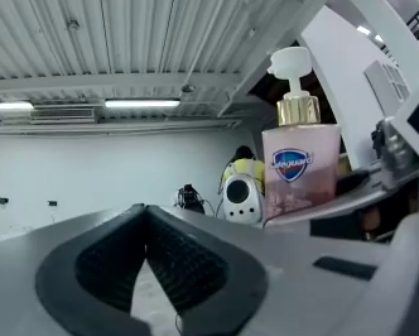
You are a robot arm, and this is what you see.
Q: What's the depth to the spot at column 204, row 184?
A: Estimated at 4.30 m.
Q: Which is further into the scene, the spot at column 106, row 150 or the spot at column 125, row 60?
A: My answer is the spot at column 106, row 150.
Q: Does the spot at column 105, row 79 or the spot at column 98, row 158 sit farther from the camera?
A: The spot at column 98, row 158 is deeper.
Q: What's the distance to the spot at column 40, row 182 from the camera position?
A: That's 2.96 m.
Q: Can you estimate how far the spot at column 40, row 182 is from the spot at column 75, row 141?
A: They're about 1.17 m apart.
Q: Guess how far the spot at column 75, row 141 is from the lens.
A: 3.33 m.
